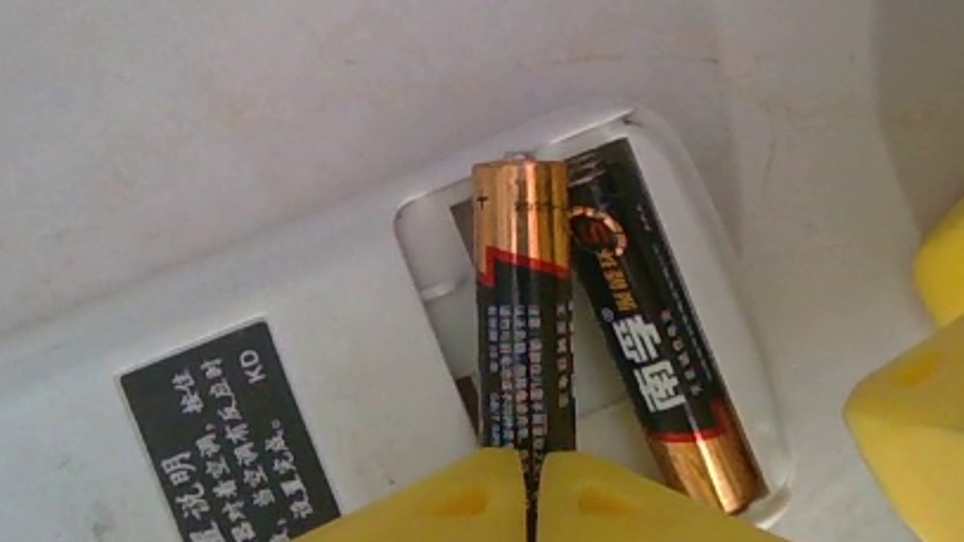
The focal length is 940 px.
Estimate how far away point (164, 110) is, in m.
0.120
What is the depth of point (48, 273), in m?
0.119
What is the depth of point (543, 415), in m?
0.095
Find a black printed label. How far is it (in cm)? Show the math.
Pixel: (226, 450)
Edge pixels: (159, 477), (302, 420)
Size in pixels = √((302 - 159)² + (477 - 420)²) = 154 px
Real size ≈ 1.7 cm
Depth = focal length · real size / size in pixels = 940 · 1.7 / 154 = 10.4 cm
